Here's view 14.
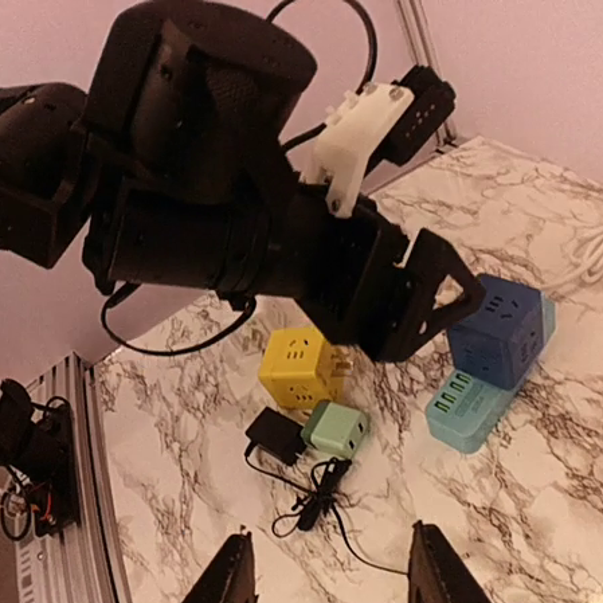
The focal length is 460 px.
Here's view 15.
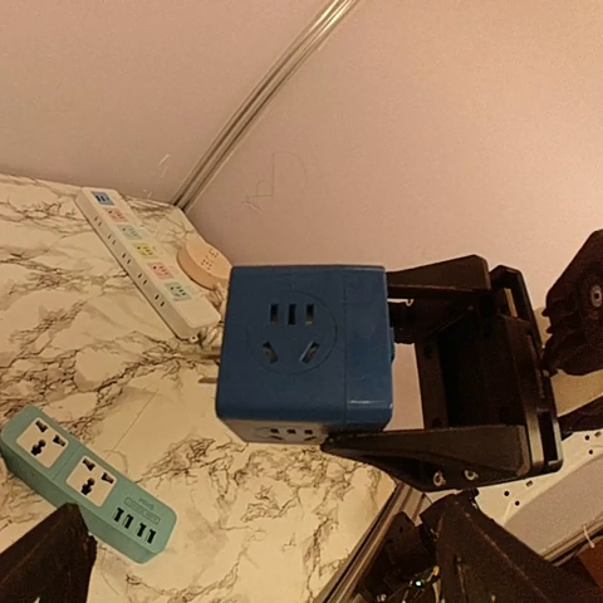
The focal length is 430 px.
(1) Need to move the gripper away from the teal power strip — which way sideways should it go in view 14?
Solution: left
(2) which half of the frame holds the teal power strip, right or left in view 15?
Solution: left
